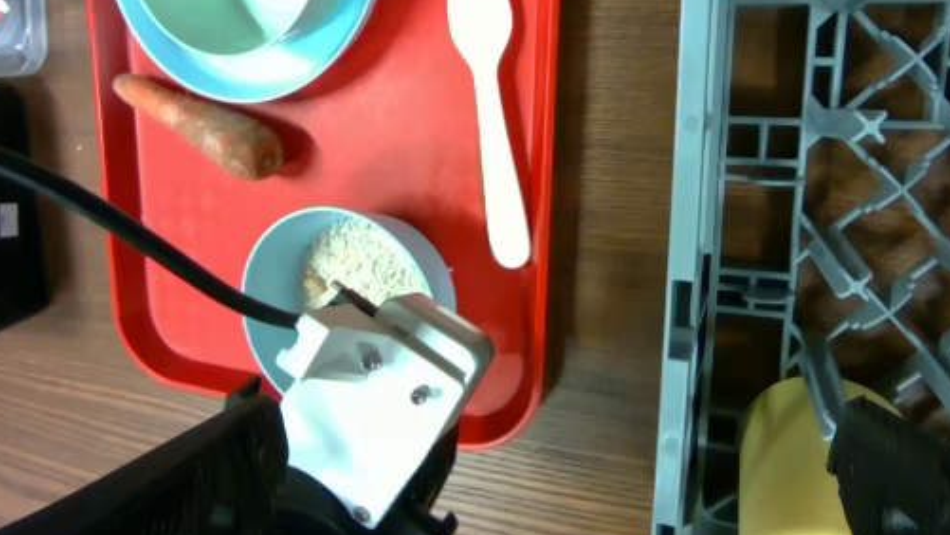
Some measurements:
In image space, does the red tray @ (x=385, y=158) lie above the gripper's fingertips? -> Yep.
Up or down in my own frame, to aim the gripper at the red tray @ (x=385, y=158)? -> In the gripper frame, pointing straight at the red tray @ (x=385, y=158) requires the gripper to move down.
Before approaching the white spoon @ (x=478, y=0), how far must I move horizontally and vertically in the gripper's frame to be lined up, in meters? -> To line the gripper up with the white spoon @ (x=478, y=0) in its own frame, it should move 0.042 meters to the left and 0.035 meters up.
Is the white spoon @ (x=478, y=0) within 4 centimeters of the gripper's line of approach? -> Nope
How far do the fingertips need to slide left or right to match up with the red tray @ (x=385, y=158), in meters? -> I need to move sideways to line up with the red tray @ (x=385, y=158), and the move is 0.100 meters to the left.
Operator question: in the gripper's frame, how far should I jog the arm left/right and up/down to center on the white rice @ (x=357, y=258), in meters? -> The alignment correction needed for the white rice @ (x=357, y=258) in the gripper's frame is 0.115 meters to the left and 0.103 meters down.
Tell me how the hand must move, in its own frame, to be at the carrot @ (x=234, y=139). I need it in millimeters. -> The hand-frame displacement from the fingertips to the carrot @ (x=234, y=139) is 182 millimeters to the left, 39 millimeters down and 250 millimeters forward.
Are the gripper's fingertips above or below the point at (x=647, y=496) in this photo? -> In the photo, the gripper's fingertips are above the point at (x=647, y=496).
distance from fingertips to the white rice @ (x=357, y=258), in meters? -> The separation between the fingertips and the white rice @ (x=357, y=258) measures 0.277 meters.
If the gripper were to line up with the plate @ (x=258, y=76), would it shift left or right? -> With the gripper as reference, the plate @ (x=258, y=76) sits to the left.
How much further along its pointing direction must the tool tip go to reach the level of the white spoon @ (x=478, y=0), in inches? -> The white spoon @ (x=478, y=0) lies ahead of the gripper tips, along the gripper axis, by 9.8 inches.
